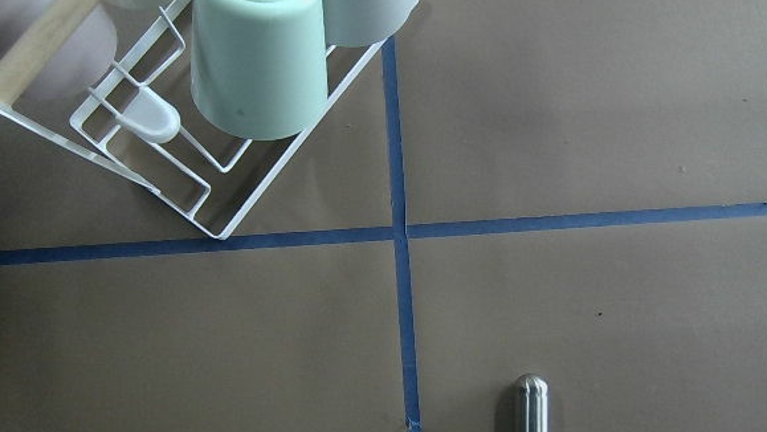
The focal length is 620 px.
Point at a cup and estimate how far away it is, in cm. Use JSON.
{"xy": [257, 25], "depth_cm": 28.2}
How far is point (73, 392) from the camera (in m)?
0.41
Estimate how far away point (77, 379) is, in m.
0.41
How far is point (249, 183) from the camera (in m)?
0.43
